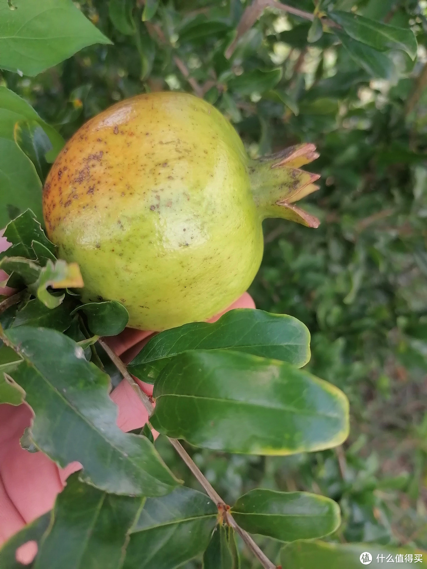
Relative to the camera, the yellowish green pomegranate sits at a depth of 18.8 cm.
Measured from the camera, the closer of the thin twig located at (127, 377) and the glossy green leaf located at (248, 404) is the glossy green leaf.
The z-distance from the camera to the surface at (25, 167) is 21.5 cm.
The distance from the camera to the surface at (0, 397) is 16.7 cm.
